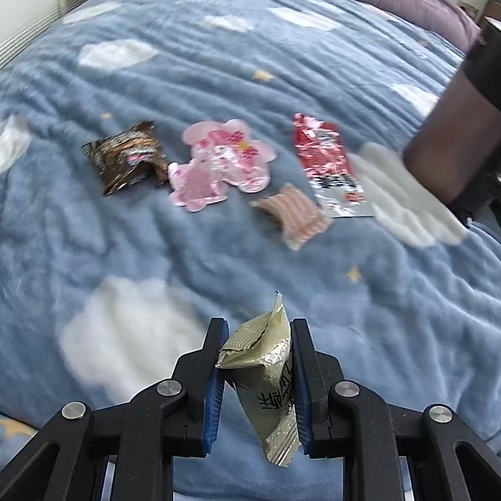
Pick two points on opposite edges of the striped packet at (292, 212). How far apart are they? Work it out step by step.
Real size ≈ 5.3 cm
Endpoints: (277, 193), (312, 237)
Size in pixels = √((312 − 277)² + (237 − 193)²) = 56 px
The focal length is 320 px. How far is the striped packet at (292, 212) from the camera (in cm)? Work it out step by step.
Distance = focal length × real size ÷ size in pixels = 320 × 5.3 ÷ 56 = 30.3 cm
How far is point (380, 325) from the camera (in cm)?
25.7
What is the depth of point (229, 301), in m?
0.251
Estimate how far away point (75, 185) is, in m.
0.281
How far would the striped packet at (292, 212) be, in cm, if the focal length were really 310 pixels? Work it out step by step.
Distance = focal length × real size ÷ size in pixels = 310 × 5.3 ÷ 56 = 29.3 cm
